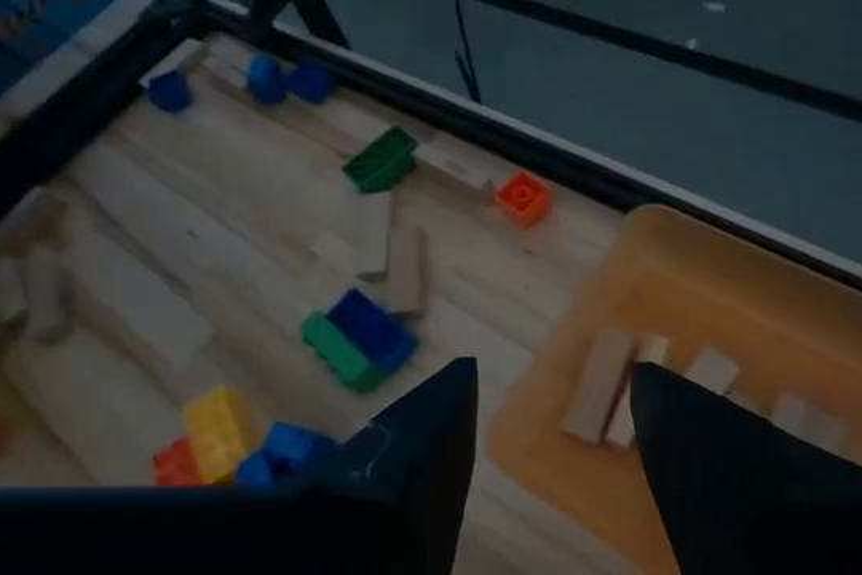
If you read the image row by row starting at the top edge, which of the chunky blue plastic brick at (383,341) or the orange brick at (525,194) comes up first? the orange brick
Interpolating halfway from the orange brick at (525,194) toward the green brick at (337,352), is the new point to the left or right of where you started? left
If the gripper were directly over the chunky blue plastic brick at (383,341) but should be over the orange brick at (525,194), which way should it shift to correct the error, left or right? right
